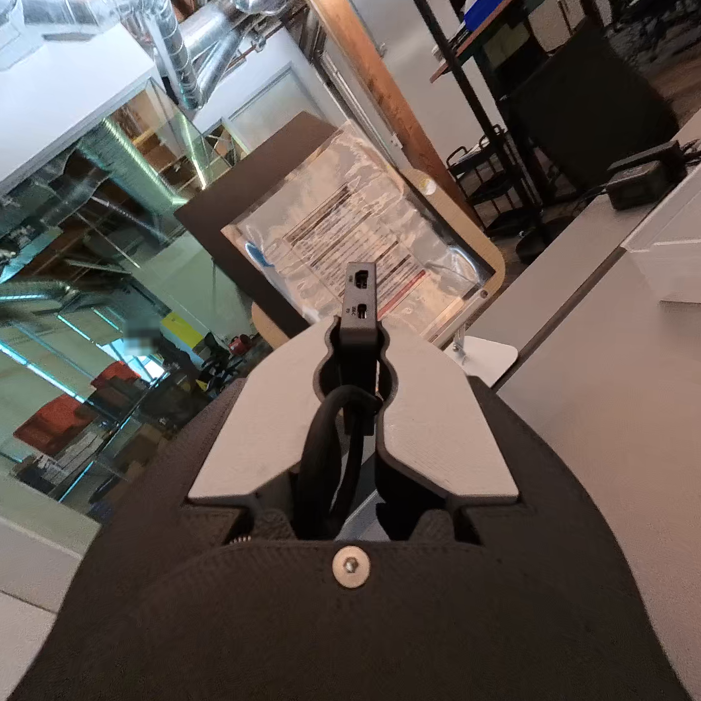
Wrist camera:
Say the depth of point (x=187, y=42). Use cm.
255.8

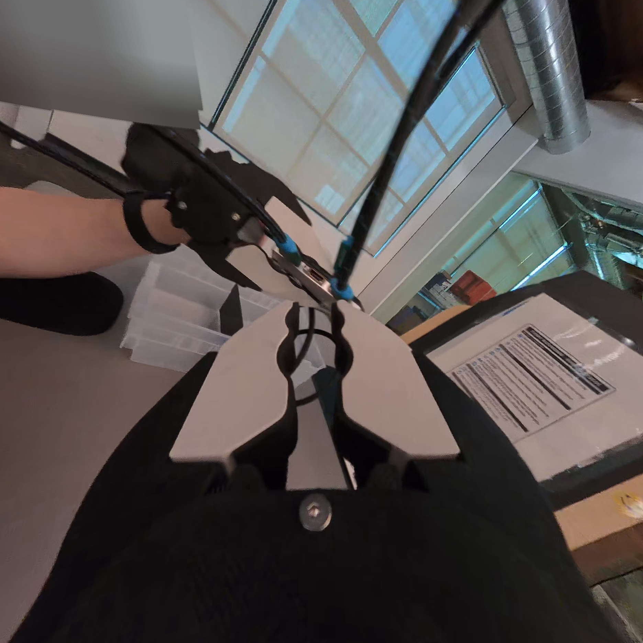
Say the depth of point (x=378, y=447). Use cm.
6.6

